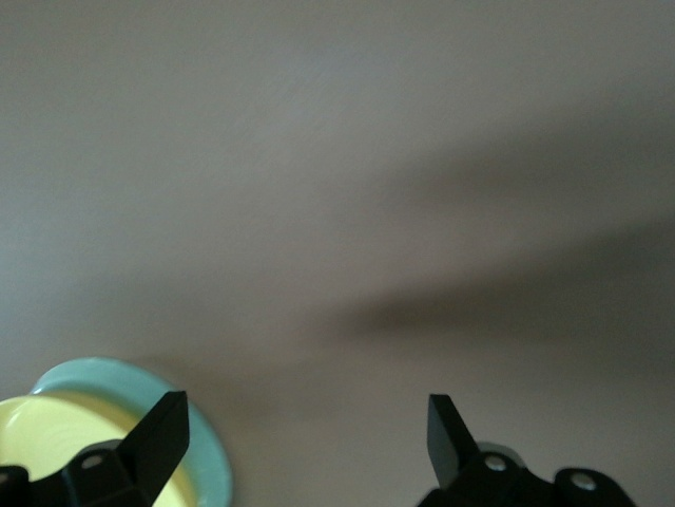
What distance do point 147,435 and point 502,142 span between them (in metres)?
0.191

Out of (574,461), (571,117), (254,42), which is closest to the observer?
(571,117)

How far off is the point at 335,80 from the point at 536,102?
0.321ft

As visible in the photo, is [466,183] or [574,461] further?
[574,461]

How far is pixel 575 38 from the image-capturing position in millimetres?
181

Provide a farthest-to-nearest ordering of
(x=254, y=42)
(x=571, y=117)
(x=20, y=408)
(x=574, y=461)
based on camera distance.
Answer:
(x=20, y=408), (x=574, y=461), (x=254, y=42), (x=571, y=117)

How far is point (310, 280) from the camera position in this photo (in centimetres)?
24.2

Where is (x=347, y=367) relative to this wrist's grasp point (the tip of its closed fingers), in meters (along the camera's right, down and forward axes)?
(0.015, 0.009, 0.089)

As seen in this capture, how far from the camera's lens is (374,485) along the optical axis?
0.273m

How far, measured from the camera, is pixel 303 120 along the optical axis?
218mm

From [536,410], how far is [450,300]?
0.082 metres

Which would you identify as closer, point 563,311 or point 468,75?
point 468,75

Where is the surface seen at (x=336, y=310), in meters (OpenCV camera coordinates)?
(-0.002, 0.033, 0.244)

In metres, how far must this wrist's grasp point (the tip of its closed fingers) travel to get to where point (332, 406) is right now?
0.106

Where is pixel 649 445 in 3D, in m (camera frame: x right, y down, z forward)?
(0.171, 0.105, 0.224)

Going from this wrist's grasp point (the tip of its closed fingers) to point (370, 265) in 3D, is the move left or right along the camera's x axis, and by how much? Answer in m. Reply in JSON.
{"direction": "right", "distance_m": 0.028}

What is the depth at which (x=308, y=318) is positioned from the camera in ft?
0.819

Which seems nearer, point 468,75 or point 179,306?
point 468,75

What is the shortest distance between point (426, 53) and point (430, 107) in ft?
0.082

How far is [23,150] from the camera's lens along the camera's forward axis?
0.862ft

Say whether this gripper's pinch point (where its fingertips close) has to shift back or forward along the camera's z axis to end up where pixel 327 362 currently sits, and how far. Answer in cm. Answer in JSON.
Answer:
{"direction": "forward", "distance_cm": 9.1}

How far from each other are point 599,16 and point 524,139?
0.058m

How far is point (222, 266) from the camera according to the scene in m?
0.253

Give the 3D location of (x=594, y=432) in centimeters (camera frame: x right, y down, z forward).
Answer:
(14.4, 10.0, 22.9)

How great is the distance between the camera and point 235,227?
0.800ft

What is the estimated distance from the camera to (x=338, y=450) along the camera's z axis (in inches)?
10.69

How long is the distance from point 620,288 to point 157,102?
10.63 inches
